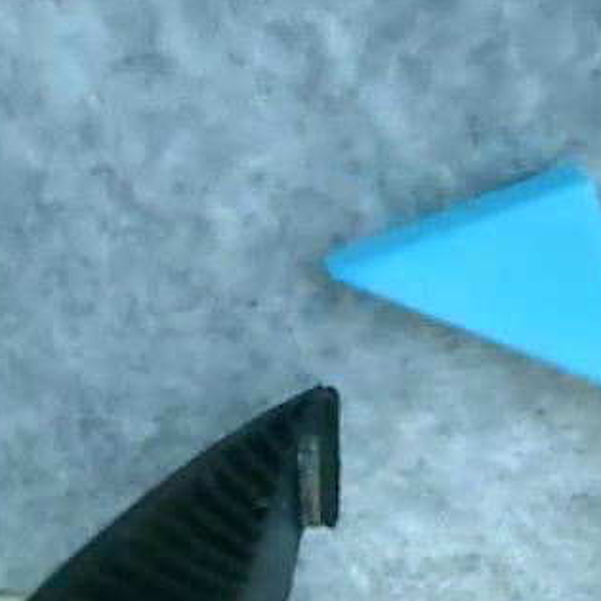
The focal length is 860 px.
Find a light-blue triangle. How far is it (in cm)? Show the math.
Location: (516, 266)
Edge pixels: (488, 338), (555, 167)
Size in pixels = √((555 - 488)² + (338 - 167)²) = 184 px
True size ≈ 2.3 cm
Depth = focal length × true size / size in pixels = 860 × 2.3 / 184 = 10.7 cm
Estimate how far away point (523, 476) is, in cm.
13.1
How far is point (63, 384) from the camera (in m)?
0.126
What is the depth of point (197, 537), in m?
0.093
